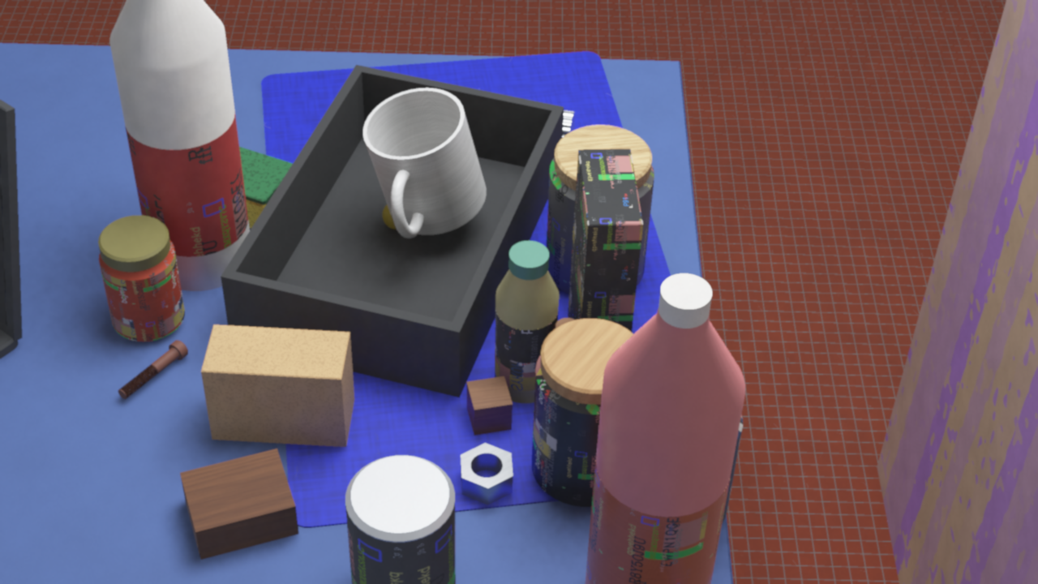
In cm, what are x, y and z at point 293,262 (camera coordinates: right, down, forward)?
(-19.6, -2.6, 139.6)

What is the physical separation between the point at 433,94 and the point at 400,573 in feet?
1.507

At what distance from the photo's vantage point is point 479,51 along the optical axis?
2.729 m

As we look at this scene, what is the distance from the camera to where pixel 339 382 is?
1.198m

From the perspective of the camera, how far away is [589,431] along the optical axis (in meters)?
1.146

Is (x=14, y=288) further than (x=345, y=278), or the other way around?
(x=345, y=278)

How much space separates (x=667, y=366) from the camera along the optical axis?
951 mm

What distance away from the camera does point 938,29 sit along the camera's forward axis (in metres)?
2.808

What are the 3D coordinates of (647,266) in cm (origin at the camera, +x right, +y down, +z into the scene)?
(11.3, -2.2, 140.7)

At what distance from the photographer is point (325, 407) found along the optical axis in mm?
1219

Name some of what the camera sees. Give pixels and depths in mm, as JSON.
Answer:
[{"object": "bottle", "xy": [524, 318], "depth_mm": 1221}]

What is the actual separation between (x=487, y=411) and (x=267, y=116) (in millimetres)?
455

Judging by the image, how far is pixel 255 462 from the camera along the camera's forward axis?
3.926 ft

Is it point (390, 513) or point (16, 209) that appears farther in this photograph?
point (16, 209)

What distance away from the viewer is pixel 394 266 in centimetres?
139.5

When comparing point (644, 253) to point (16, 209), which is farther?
point (644, 253)

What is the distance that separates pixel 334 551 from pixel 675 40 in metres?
1.752

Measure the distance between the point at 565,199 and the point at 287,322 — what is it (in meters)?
0.246
